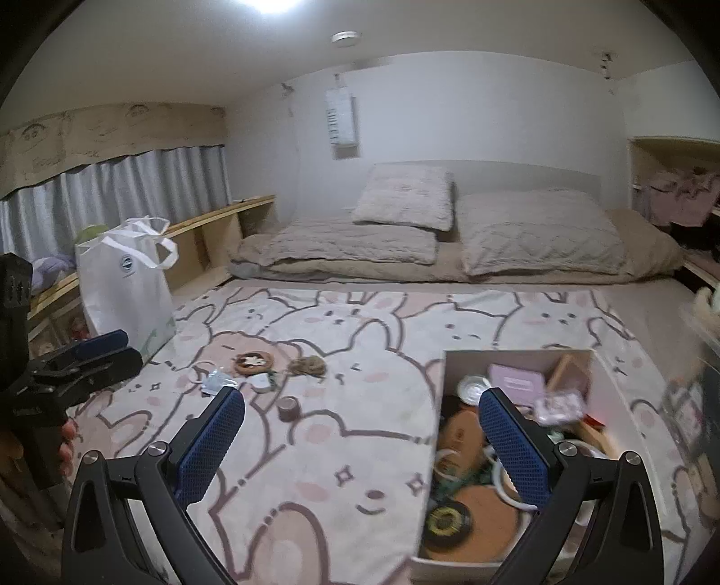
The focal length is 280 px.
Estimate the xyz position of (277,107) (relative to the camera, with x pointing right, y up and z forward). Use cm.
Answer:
(-44.7, 106.7, 112.9)

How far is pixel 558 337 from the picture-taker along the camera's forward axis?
53.2 centimetres

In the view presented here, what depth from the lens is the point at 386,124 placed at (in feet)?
3.538

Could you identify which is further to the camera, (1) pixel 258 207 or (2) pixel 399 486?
(1) pixel 258 207

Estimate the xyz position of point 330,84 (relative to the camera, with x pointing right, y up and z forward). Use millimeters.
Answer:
(-155, 1099, 1022)

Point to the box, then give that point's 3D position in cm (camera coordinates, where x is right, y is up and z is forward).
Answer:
(517, 353), at (23.5, -6.7, 37.2)

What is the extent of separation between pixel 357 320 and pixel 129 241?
2.000 feet

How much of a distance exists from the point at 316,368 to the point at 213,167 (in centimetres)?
138.4

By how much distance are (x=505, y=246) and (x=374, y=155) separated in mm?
750

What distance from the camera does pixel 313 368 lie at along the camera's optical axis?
0.553 metres

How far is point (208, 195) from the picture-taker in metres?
1.264

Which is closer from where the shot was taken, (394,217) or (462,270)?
(462,270)

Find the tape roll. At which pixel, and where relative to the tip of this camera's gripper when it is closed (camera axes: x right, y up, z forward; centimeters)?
(288, 407), offset (-13.0, -13.3, 31.9)

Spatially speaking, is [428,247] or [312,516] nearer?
[312,516]

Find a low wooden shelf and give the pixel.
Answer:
(211, 224)

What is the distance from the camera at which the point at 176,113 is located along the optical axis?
0.882m

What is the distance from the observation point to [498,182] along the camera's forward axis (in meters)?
1.067

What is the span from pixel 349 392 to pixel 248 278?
794 millimetres

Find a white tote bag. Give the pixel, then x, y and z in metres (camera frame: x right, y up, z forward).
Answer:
[126, 293], at (-0.575, 0.040, 0.492)

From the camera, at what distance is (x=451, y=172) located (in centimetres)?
111.0

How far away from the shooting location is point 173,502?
44 mm
